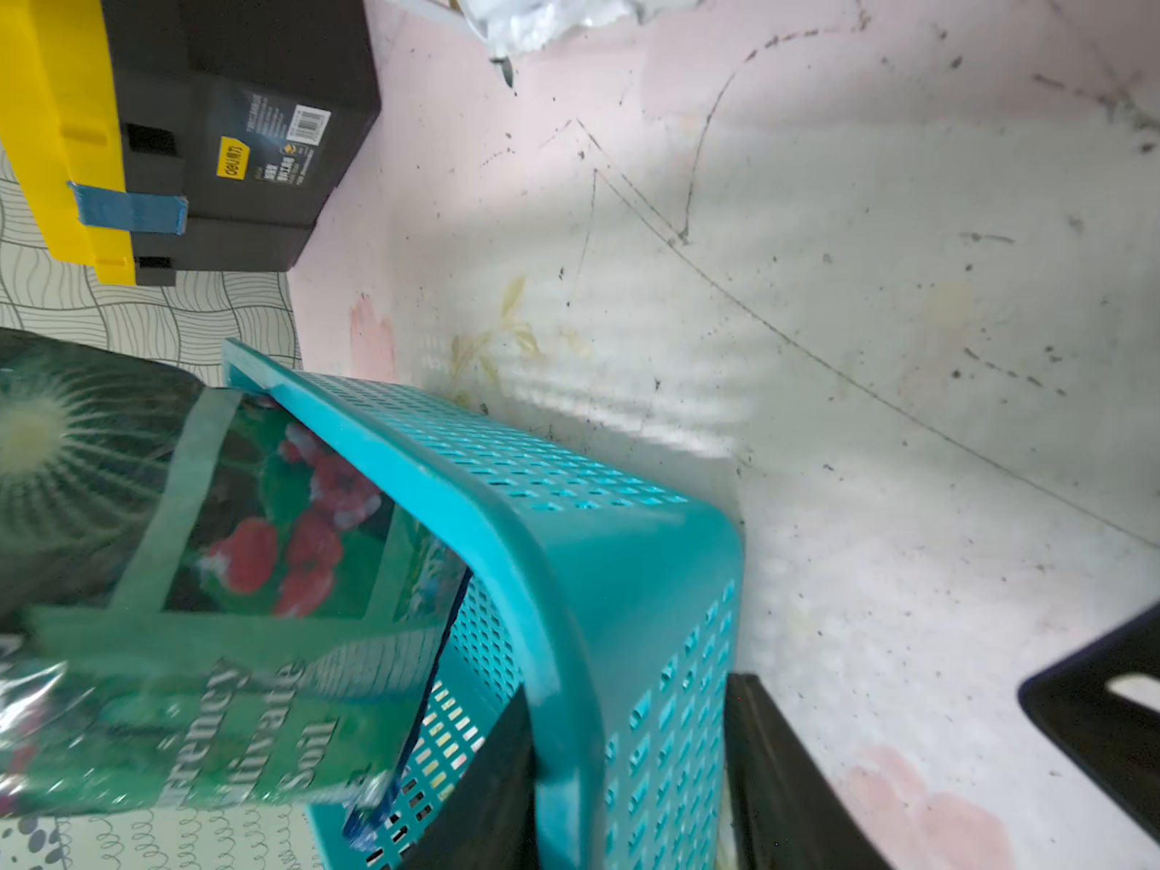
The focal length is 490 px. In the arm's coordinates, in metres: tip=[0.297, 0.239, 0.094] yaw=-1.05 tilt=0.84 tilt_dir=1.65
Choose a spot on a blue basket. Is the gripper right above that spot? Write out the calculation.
Blue basket: at (603, 602)
Where the gripper would land: (636, 703)
Offset right in the picture ≈ -0.005 m
Offset up in the picture ≈ 0.019 m
Picture right, in the arm's axes = (cos(yaw), sin(yaw)) = (cos(-1.05), sin(-1.05)) = (0.498, -0.867)
Picture up, in the arm's axes = (-sin(yaw), cos(yaw)) = (0.867, 0.498)
Move = offset right × picture right + offset up × picture up = -0.005 × (0.498, -0.867) + 0.019 × (0.867, 0.498) = (0.014, 0.014) m
Target = tip + move = (0.297, 0.239) + (0.014, 0.014) = (0.311, 0.253) m
Length of the move = √(0.014² + 0.014²) = 0.01980 m
Lined up (within 0.02 m)? 0.01980 < 0.02, so yes
